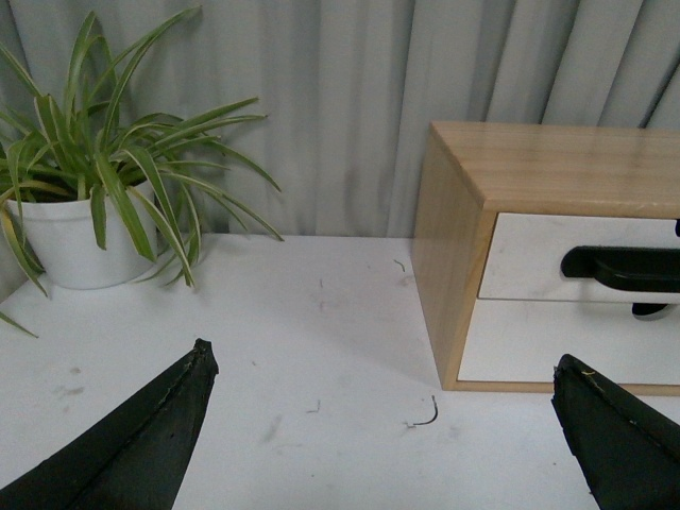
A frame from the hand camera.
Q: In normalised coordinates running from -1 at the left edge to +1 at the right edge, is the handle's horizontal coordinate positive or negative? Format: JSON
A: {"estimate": "positive"}
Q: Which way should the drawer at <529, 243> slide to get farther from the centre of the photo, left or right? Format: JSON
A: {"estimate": "right"}
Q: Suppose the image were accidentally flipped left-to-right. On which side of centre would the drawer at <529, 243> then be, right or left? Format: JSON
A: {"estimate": "left"}
